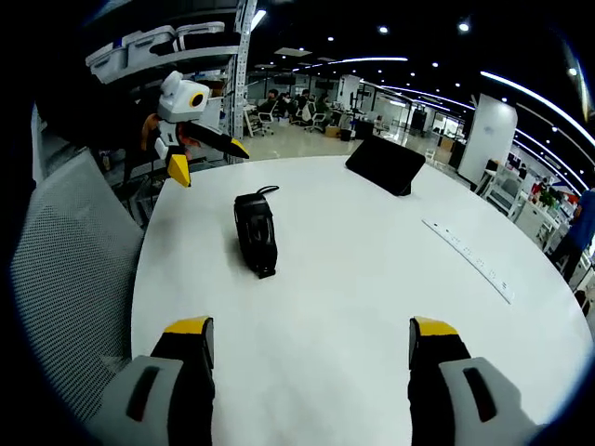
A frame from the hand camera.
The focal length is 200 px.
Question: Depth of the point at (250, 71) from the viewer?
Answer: 174.8 inches

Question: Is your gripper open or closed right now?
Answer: It's open.

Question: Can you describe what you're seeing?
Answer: I see a white table with a small black object, a black tablet-like item and a white ruler-like strip on it, another gripper with yellow tips at the left, and a large office with desks and chairs behind.

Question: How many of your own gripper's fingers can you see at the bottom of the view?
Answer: Two fingers.

